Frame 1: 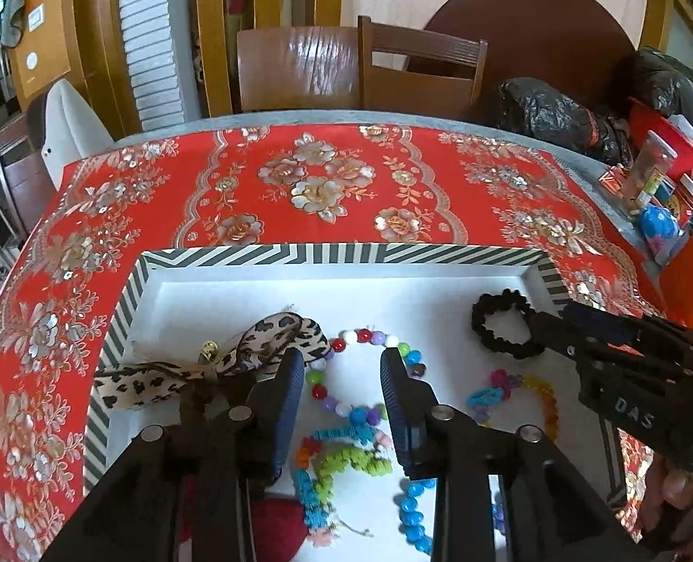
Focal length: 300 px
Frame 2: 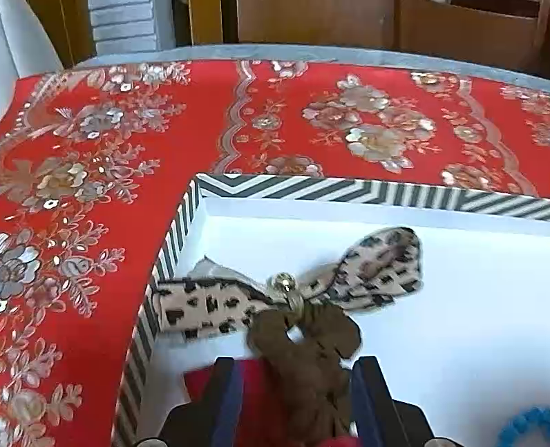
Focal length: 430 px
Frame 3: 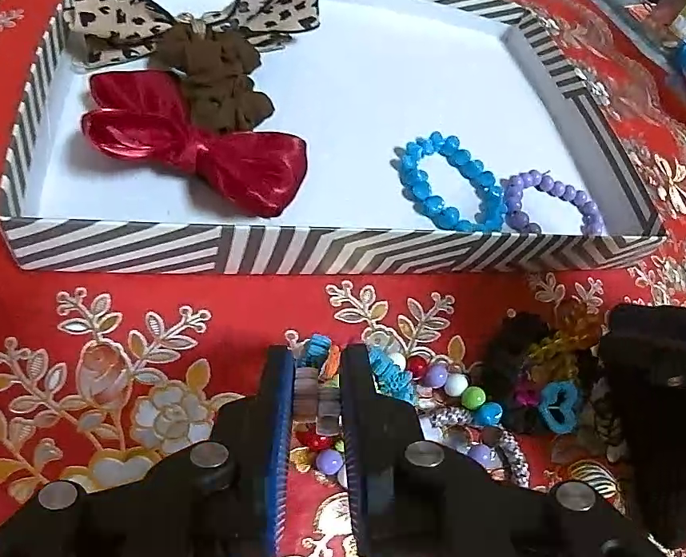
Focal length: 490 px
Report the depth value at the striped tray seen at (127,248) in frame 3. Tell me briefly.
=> Looks like 15.8 cm.
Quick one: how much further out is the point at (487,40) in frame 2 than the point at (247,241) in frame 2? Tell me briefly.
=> Roughly 53.1 cm farther from the camera.
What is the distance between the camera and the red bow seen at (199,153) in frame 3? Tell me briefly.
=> About 18.9 cm.
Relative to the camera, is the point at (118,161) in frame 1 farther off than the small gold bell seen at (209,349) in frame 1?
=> Yes.
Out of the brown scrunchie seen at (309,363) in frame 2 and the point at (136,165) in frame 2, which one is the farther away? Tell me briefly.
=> Probably the point at (136,165) in frame 2.
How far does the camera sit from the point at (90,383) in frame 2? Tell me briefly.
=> I'd estimate 20.7 cm.
